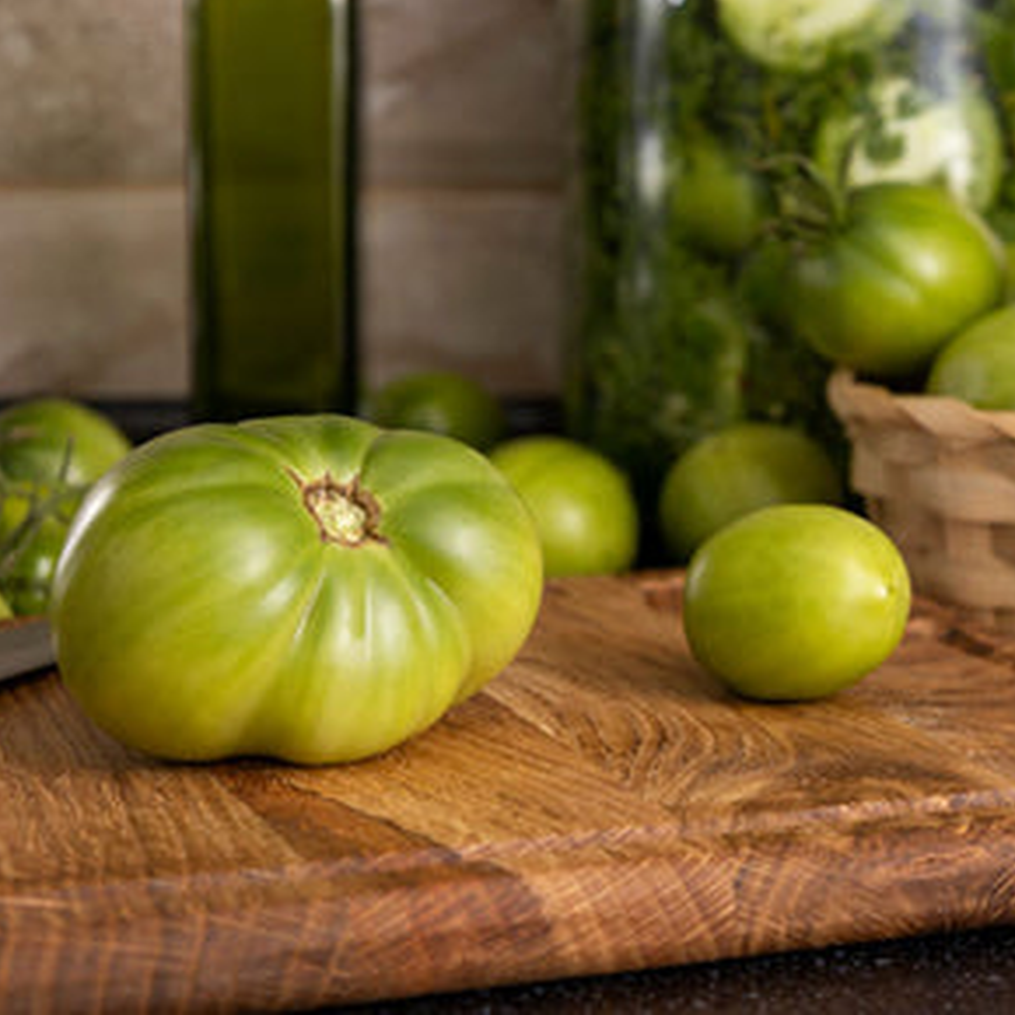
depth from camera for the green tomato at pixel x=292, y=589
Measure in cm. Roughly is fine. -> The camera is 65 cm from the green tomato at pixel x=292, y=589.
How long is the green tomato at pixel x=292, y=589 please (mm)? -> Somewhere around 105 mm.
